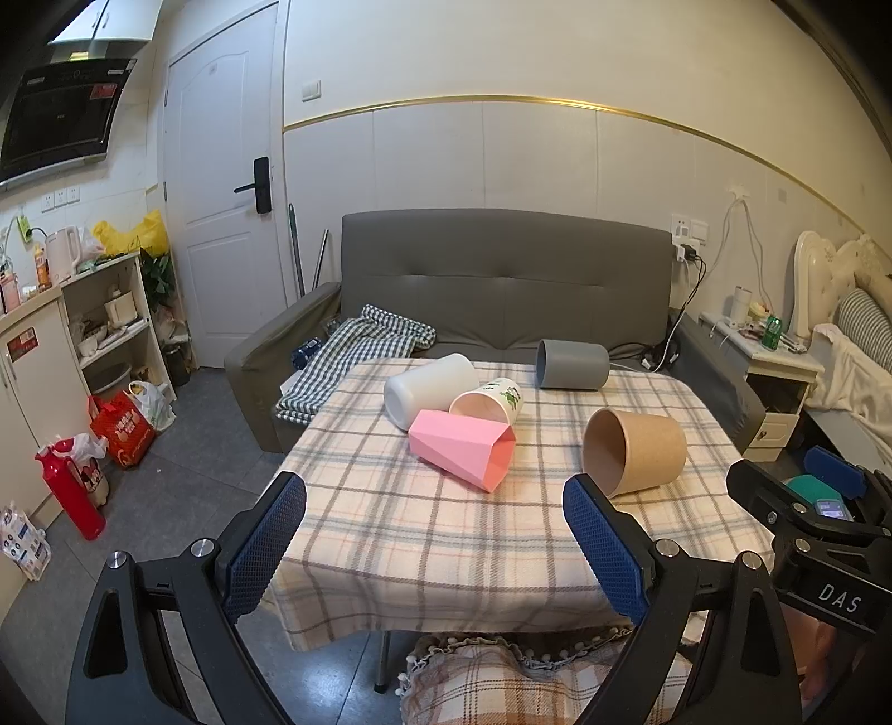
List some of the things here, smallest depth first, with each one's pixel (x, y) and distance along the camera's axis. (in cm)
- checkered cloth: [386, 538]; 27.8 cm
- brown paper cup: [624, 452]; 32.5 cm
- white plastic cup: [500, 399]; 35.5 cm
- white plastic cup: [435, 385]; 39.7 cm
- gray cup: [565, 365]; 46.0 cm
- checkered cloth: [377, 333]; 106.1 cm
- gray leather sofa: [492, 284]; 107.1 cm

